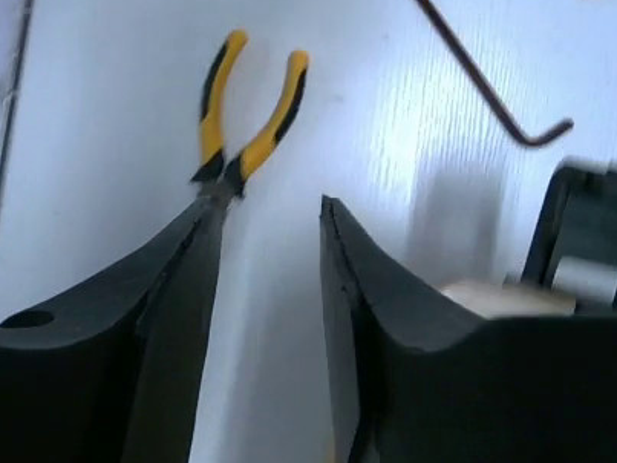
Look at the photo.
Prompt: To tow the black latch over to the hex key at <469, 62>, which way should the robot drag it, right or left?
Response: left

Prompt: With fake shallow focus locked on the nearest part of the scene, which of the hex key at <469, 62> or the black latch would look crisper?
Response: the black latch

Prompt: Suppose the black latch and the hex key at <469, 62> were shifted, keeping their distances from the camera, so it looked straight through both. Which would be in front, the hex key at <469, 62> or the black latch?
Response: the black latch

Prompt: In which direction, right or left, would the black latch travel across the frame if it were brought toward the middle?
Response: left

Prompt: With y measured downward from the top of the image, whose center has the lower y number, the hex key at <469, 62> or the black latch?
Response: the hex key

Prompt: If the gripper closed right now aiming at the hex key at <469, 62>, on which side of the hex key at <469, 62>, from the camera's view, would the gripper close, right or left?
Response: left

